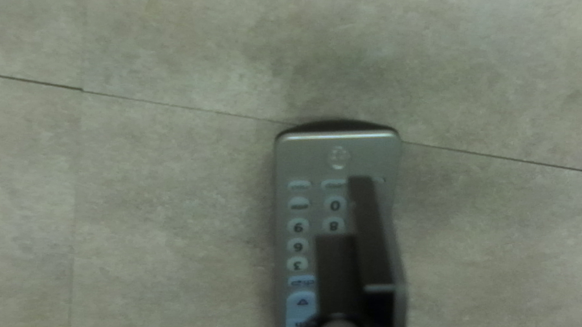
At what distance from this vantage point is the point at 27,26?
0.836 ft

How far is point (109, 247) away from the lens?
32.6cm

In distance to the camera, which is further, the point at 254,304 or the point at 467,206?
the point at 254,304

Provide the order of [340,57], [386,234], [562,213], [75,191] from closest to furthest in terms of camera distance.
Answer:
[386,234] → [340,57] → [75,191] → [562,213]

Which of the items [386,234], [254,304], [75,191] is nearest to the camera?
[386,234]

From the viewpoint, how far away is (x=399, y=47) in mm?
269

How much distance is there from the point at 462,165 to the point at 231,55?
0.374 ft

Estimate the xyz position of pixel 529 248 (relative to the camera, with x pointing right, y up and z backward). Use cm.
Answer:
(12.0, -4.3, -34.2)

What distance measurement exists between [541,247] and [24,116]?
246 millimetres

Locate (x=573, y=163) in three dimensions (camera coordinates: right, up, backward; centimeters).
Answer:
(12.8, 0.0, -30.9)

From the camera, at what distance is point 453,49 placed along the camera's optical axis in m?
0.270

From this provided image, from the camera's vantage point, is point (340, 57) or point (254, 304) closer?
point (340, 57)

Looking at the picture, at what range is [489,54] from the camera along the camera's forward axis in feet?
0.894

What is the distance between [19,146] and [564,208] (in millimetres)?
244

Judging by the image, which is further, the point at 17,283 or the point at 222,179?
the point at 17,283

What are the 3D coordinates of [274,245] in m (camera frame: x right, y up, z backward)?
(-0.007, -0.036, -0.300)

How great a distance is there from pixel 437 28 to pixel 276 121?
0.242 ft

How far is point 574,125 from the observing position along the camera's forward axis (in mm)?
296

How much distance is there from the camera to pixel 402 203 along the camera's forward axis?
0.319 metres

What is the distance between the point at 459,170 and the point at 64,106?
16.8 cm

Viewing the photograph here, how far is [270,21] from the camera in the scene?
0.259 meters

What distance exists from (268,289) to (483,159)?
0.124 meters

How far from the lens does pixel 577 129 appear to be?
298 millimetres
